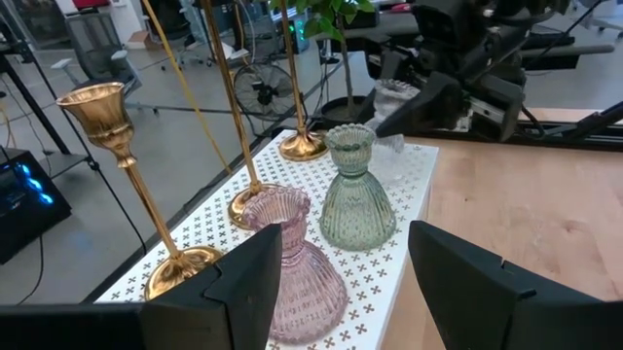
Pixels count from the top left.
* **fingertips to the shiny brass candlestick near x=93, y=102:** 5.6 inches
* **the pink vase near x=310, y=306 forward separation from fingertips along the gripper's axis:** 2.4 inches
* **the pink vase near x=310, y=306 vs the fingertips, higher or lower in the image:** lower
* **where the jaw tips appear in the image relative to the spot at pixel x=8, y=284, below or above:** above
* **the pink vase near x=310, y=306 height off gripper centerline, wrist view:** 3.5 inches down
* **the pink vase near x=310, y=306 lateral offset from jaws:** 0.5 inches left
